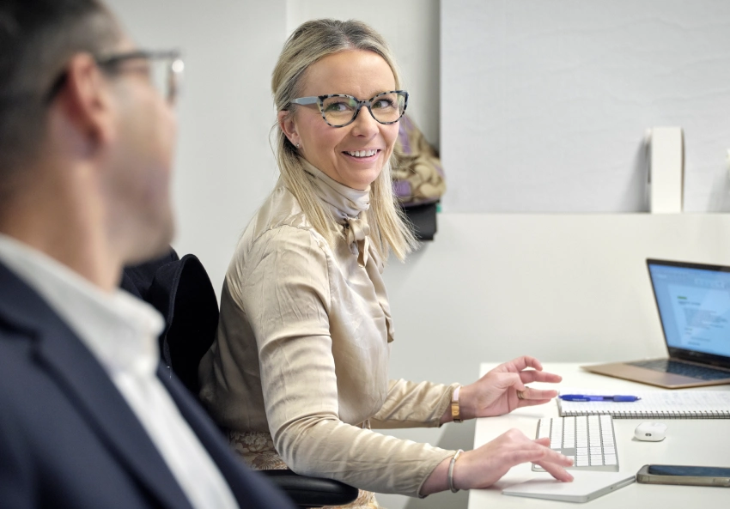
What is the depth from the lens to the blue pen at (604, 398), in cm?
171.4
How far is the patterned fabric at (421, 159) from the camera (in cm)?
244.3
